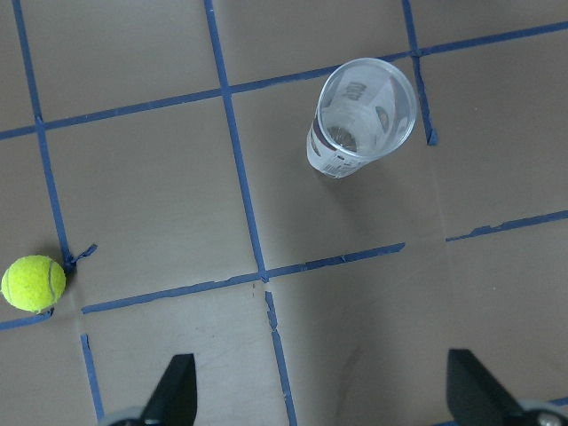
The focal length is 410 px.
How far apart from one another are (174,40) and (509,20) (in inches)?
16.79

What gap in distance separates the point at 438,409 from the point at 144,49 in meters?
0.594

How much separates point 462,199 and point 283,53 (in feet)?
0.962

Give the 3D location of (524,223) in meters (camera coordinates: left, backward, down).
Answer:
(-0.303, -0.525, 0.014)

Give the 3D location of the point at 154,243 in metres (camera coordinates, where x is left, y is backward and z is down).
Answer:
(0.169, -0.521, 0.040)

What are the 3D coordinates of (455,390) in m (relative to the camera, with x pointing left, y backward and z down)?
(-0.056, -0.138, 0.060)

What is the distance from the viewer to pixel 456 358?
0.138 meters

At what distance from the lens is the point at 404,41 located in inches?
20.44

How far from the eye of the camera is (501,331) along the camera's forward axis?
527 mm

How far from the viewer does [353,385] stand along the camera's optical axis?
1.729ft

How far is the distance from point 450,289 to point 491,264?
61mm

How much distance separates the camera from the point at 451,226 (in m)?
0.524

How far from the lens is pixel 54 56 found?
0.516 meters

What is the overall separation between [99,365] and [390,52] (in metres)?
0.543

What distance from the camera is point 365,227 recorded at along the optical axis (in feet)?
1.718

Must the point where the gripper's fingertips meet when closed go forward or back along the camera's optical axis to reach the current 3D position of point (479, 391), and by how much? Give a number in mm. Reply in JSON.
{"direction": "back", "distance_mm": 40}

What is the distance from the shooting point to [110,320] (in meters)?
0.523

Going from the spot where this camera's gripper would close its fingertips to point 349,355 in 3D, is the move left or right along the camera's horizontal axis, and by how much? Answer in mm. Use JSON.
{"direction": "right", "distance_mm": 67}

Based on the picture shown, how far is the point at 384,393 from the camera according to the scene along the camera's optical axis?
20.76 inches

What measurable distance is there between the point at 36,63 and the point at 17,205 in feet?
0.595

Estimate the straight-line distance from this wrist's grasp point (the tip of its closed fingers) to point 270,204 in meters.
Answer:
0.370

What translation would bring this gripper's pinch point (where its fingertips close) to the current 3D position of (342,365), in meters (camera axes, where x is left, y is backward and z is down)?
(-0.058, -0.366, 0.138)
